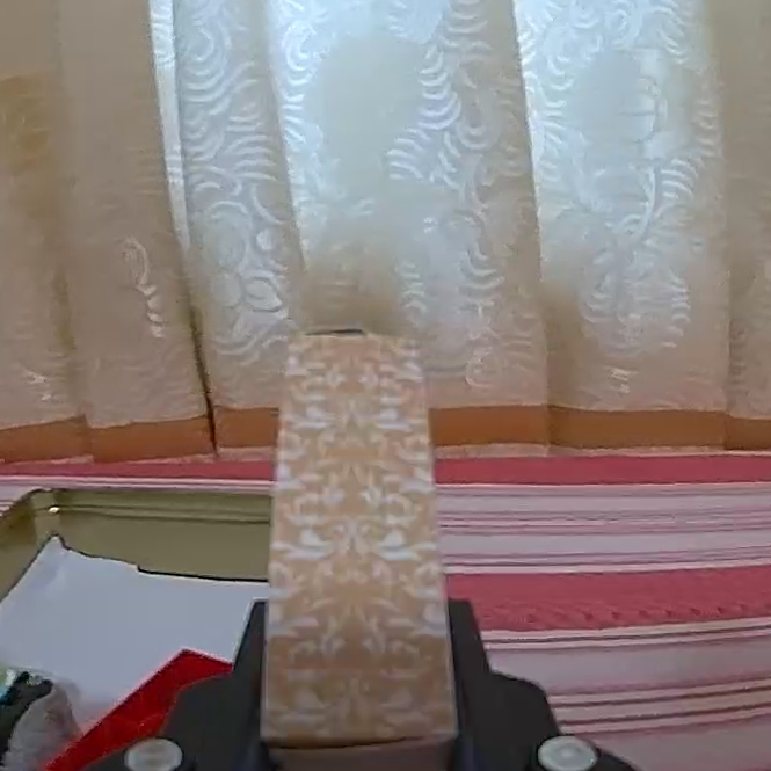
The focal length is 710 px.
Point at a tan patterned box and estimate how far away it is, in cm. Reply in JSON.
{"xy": [357, 637], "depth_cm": 9.3}
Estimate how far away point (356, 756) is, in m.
0.086
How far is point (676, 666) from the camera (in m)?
0.272
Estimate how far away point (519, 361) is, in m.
0.490
